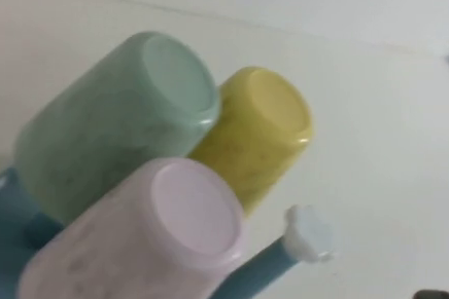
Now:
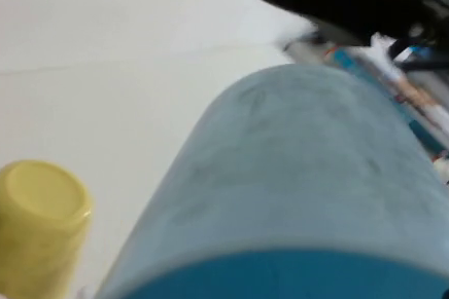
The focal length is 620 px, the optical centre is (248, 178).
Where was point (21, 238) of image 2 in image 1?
[243, 142]
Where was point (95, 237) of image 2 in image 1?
hidden
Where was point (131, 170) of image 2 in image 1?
hidden
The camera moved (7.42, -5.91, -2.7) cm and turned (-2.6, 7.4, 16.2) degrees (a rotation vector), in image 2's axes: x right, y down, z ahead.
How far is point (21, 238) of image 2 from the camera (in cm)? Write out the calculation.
Match in image 1: (243, 142)
Lens distortion: small
Without the rotation = (243, 142) rotated by (2.6, -7.4, -16.2) degrees = (149, 128)
Parallax in x = 149 − 21 = 128 px
Pixels from centre = 149 − 248 = -99 px
Depth = (focal length × move right − pixels from centre × move ahead) ÷ parallax = (620 × 7.42 − (-99) × (-2.7)) ÷ 128 = (4600.4 − 267.3) ÷ 128 = 4333.1 ÷ 128 = 33.9 cm
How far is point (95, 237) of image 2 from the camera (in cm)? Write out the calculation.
Match in image 1: hidden, so can't triangulate
Depth by eye ≈ 59.1 cm
